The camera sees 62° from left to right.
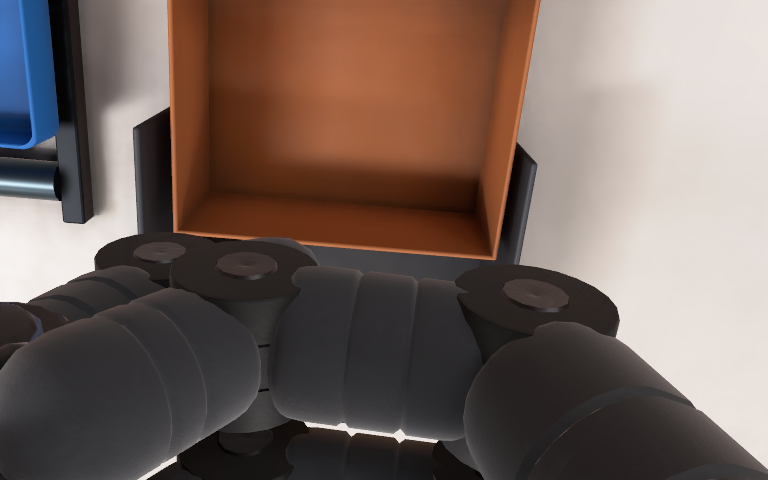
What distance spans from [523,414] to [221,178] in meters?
0.41

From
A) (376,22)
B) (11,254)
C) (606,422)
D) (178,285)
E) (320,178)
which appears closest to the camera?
(606,422)

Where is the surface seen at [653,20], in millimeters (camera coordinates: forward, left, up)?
(433, -181, 148)

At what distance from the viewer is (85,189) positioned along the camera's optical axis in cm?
45.8

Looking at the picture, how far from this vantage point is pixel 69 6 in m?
0.41

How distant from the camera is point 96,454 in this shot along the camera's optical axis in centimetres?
6.8

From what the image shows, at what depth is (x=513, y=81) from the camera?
0.38m

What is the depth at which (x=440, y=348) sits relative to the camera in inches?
3.32

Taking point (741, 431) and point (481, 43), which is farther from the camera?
point (741, 431)

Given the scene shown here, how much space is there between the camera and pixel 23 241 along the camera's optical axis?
0.49 m

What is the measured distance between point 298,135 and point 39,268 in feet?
0.76

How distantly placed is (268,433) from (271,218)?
0.33 meters

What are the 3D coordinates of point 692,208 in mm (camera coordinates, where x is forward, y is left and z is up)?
(482, -231, 24)

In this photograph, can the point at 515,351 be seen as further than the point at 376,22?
No

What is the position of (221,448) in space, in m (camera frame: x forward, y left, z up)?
(0.101, 0.026, -0.033)

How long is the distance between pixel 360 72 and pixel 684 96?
0.23 metres

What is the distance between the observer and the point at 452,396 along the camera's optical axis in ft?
0.28

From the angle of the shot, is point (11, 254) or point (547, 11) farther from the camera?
point (11, 254)

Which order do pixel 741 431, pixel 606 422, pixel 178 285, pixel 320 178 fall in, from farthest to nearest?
pixel 741 431, pixel 320 178, pixel 178 285, pixel 606 422

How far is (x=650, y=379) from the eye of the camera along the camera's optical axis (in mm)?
73

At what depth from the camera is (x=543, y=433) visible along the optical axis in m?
0.07

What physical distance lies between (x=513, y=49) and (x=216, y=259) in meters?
0.33

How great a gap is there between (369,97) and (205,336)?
37.5cm
